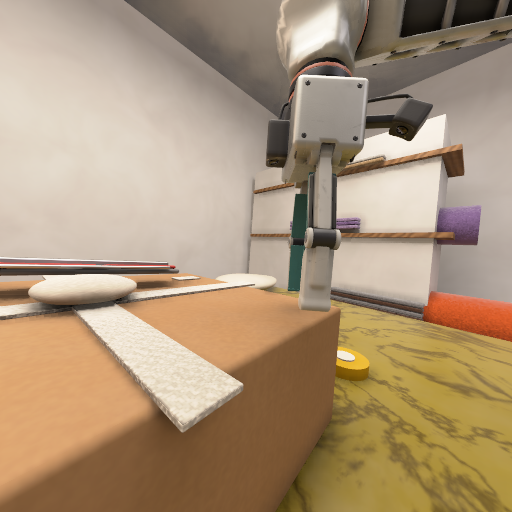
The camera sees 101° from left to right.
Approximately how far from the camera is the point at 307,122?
17.1 cm

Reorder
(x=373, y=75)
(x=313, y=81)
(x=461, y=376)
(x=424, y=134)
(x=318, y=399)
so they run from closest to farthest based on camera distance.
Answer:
1. (x=313, y=81)
2. (x=318, y=399)
3. (x=461, y=376)
4. (x=424, y=134)
5. (x=373, y=75)

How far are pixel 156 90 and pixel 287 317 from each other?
179.5cm

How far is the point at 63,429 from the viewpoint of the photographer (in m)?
0.077

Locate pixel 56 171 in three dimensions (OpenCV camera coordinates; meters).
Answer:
(-1.045, -0.442, 1.093)

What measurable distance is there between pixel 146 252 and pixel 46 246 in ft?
1.580

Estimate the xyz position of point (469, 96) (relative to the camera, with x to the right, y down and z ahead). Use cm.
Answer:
(148.2, -110.7, 144.9)

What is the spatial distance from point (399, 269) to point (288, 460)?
3.921ft

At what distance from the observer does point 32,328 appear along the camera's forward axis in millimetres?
157

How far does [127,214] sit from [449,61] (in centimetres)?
275.7

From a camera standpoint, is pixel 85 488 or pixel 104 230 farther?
pixel 104 230

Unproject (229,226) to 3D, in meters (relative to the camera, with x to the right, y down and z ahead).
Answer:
(-0.239, -0.266, 1.885)

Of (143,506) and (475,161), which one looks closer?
(143,506)

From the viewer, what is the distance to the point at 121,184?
129.5 cm

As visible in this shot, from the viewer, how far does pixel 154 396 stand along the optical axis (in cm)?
9.2

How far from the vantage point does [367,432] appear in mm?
277

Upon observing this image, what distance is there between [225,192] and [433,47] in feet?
5.621

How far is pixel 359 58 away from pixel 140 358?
1.073ft

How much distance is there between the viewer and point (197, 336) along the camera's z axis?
16.3cm

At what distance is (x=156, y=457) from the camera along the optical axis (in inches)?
3.63

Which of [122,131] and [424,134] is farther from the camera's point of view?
[122,131]

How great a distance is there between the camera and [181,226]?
1578 millimetres

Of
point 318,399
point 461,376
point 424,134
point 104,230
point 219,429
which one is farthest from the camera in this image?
point 104,230
